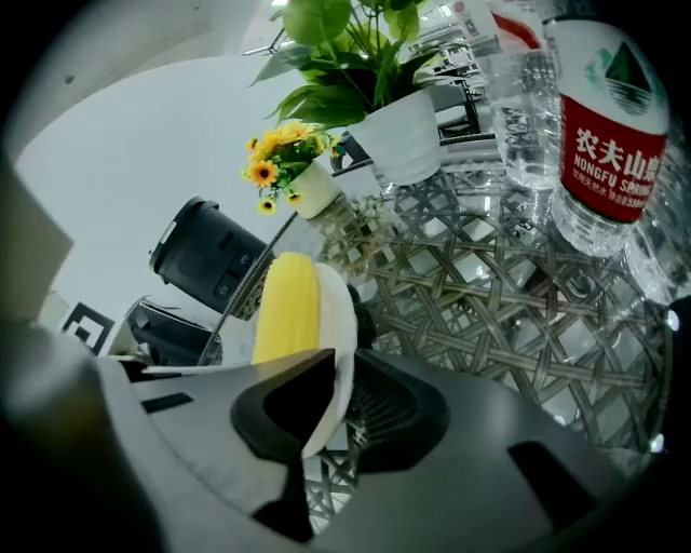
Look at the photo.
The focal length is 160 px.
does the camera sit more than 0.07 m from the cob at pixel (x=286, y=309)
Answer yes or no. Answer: Yes.
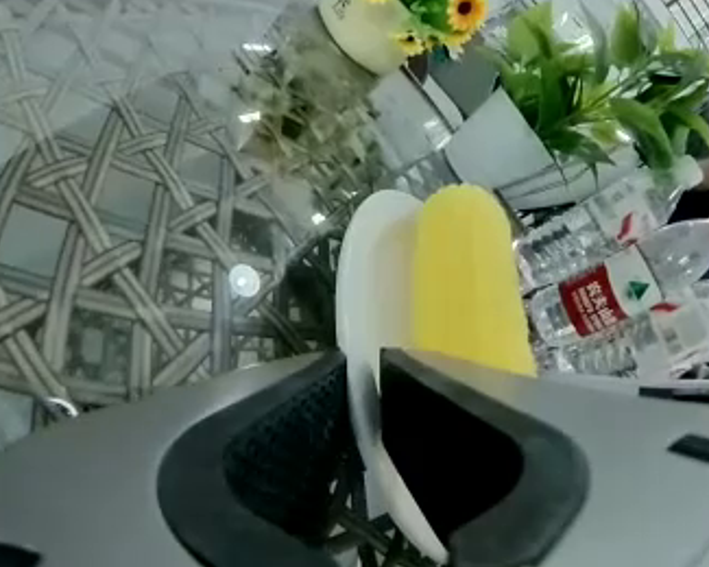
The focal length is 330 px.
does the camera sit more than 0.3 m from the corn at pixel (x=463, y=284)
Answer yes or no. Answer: No.
